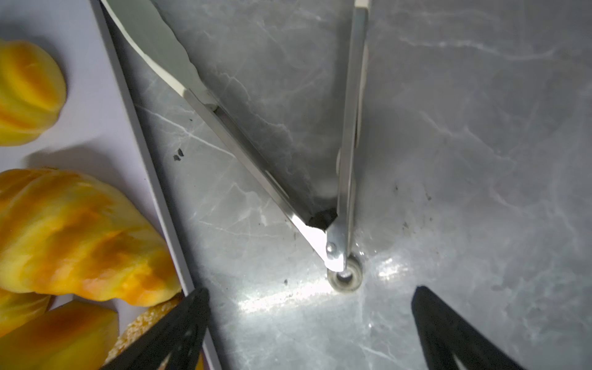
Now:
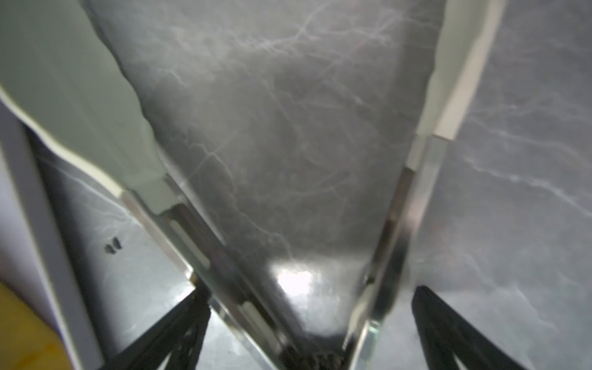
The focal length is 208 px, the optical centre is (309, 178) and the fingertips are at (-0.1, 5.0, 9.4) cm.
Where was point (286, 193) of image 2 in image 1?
[282, 94]
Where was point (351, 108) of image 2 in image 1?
[315, 25]
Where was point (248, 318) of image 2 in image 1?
[273, 180]
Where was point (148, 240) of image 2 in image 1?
[199, 146]
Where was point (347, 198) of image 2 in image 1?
[324, 87]
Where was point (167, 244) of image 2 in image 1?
[217, 123]
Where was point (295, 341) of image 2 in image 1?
[304, 205]
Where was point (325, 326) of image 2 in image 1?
[324, 190]
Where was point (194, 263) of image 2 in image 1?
[234, 136]
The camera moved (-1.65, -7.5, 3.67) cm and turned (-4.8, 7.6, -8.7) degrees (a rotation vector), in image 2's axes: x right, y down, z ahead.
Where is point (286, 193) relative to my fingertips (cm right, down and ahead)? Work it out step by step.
Same point in image 1: (282, 94)
Lens distortion: small
Without the rotation = (282, 94) rotated by (4.8, -7.6, 8.7) degrees = (267, 65)
Parallax in y = 65 − 193 = -128 px
Pixels from centre = 65 − 178 = -113 px
Depth = (focal length × move down − pixels from centre × move ahead) ÷ parallax = (208 × (-7.5) − (-113) × 3.67) ÷ (-128) = (-1560 − (-414.71)) ÷ (-128) = -1145.29 ÷ (-128) = 8.9 cm
Right of the camera = (x − centre x) × depth ÷ focal length = (286 − 309) × 8.9 ÷ 208 = -1.0 cm
Down from the camera = (y − centre y) × depth ÷ focal length = (193 − 178) × 8.9 ÷ 208 = 0.6 cm
From the fingertips = (right, down, depth) − fingertips = (-1.0, 0.6, 8.9) − (-0.1, 5.0, 9.4) = (-0.9, -4.4, -0.5) cm
Would closing now pinch that exact spot? no
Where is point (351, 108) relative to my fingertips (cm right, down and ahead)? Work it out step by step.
Same point in image 1: (315, 25)
Lens distortion: small
Without the rotation = (315, 25) rotated by (4.8, -7.6, 8.7) degrees = (313, -2)
Parallax in y = -2 − 108 = -110 px
Pixels from centre = -2 − 178 = -180 px
Depth = (focal length × move down − pixels from centre × move ahead) ÷ parallax = (208 × (-7.5) − (-180) × 3.67) ÷ (-110) = (-1560 − (-660.6)) ÷ (-110) = -899.4 ÷ (-110) = 8.2 cm
Right of the camera ≈ 1.6 cm
Down from the camera ≈ -2.6 cm
From the fingertips = (right, down, depth) − fingertips = (1.6, -2.6, 8.2) − (-0.1, 5.0, 9.4) = (1.7, -7.6, -1.2) cm
Would closing now pinch that exact spot? no
